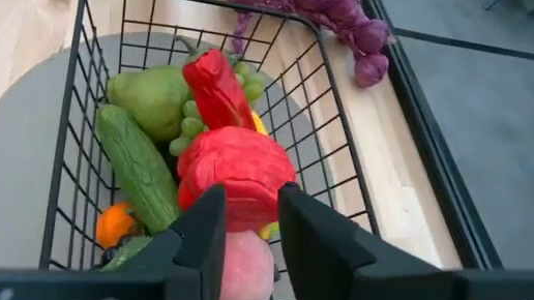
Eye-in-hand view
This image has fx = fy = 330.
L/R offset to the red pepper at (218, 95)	left: 1.3 cm
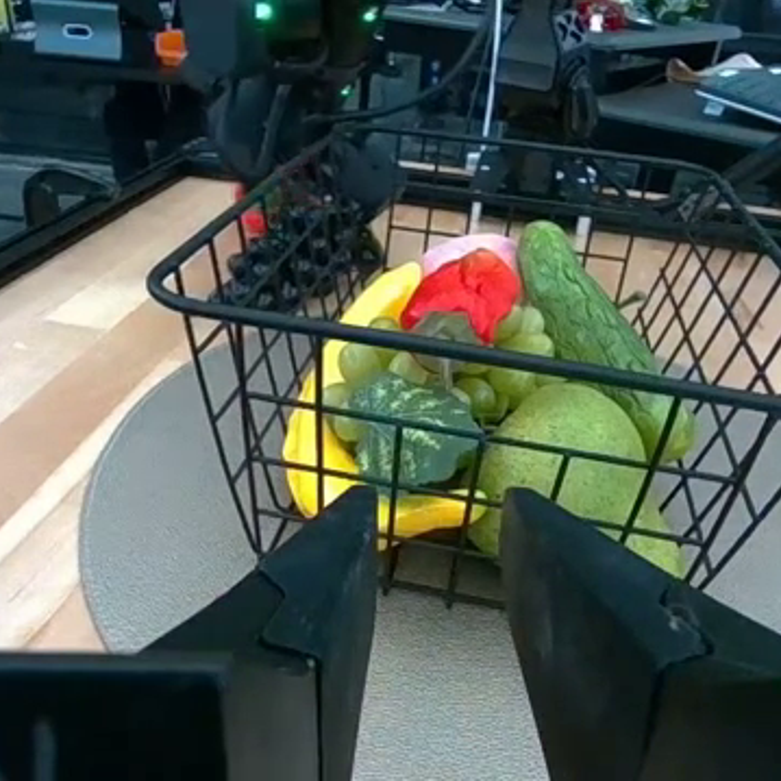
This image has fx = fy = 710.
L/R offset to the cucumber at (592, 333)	right: 8.5 cm
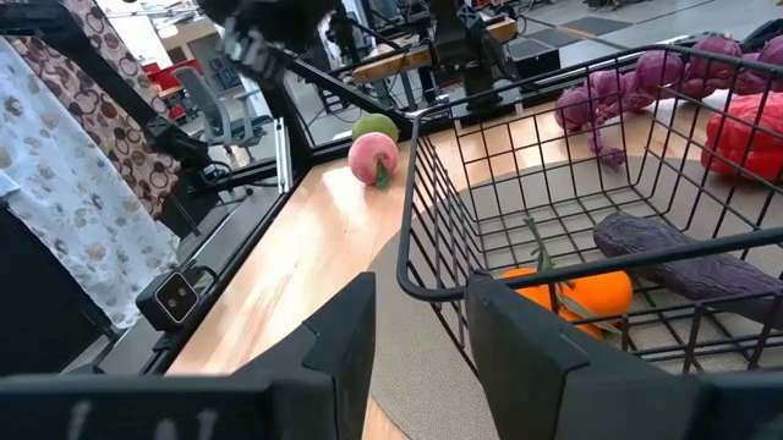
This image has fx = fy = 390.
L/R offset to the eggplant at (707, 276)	right: 17.4 cm
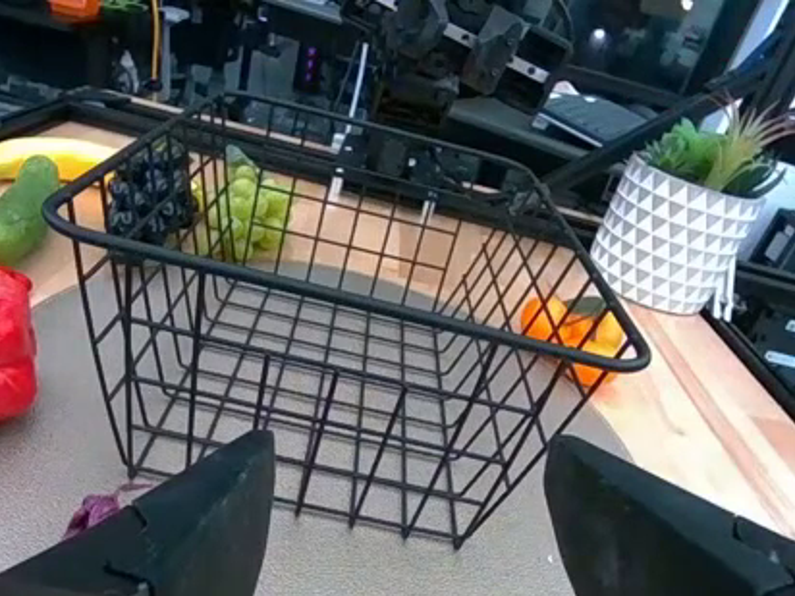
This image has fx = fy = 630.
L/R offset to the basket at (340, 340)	left: 2.4 cm
